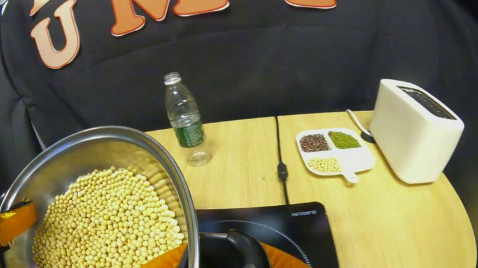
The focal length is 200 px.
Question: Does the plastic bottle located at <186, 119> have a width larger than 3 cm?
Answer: Yep

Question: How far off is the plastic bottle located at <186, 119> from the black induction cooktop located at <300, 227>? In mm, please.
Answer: ~299 mm

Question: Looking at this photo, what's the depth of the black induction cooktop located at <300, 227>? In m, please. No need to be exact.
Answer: ~0.24 m

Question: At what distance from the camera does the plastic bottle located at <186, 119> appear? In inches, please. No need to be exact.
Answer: ~15 in

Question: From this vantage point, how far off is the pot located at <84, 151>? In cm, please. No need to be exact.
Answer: ~21 cm

